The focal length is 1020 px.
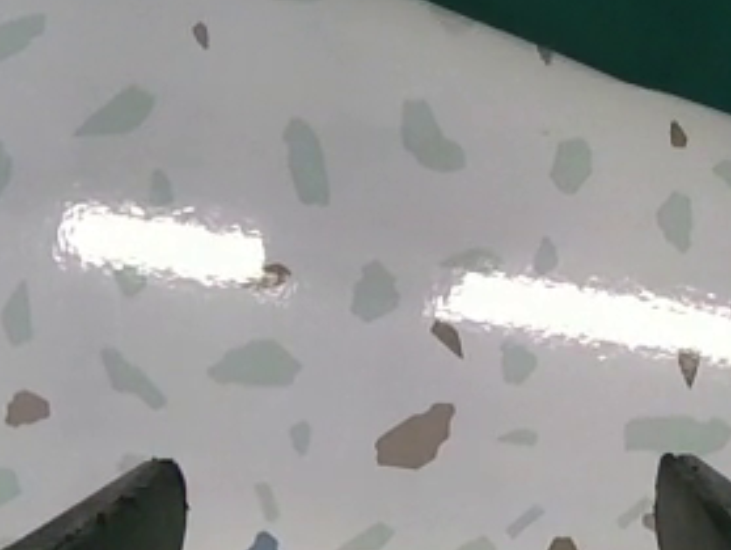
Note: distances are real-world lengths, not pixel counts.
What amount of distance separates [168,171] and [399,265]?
5.4cm

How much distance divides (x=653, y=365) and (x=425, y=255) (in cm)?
6.0

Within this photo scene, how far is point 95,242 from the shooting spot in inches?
9.21

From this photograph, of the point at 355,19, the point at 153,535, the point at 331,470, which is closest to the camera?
the point at 153,535

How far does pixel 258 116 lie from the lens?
0.732 feet

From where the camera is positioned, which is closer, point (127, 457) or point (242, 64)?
point (242, 64)

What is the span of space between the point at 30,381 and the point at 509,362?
0.365 ft

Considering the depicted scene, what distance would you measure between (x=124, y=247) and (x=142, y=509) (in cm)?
11.2

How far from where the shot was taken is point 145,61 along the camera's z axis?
0.727 ft

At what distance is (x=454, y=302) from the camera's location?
0.763ft

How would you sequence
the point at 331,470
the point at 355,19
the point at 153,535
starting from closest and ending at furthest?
1. the point at 153,535
2. the point at 355,19
3. the point at 331,470

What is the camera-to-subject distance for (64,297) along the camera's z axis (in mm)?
238

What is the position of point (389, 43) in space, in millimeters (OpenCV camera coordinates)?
(5, -49, 217)

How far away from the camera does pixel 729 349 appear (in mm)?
231

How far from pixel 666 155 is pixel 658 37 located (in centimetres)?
2.6

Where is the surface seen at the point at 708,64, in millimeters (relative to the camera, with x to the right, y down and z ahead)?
(73, -45, 211)

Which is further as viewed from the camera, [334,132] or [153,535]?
[334,132]

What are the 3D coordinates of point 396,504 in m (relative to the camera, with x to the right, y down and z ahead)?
(0.008, 0.056, 0.249)

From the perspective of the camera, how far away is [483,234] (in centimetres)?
22.7

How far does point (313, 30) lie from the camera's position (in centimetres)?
21.7

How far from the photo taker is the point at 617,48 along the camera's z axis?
21.2 centimetres

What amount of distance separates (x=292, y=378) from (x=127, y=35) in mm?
83

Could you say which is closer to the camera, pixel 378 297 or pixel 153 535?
pixel 153 535
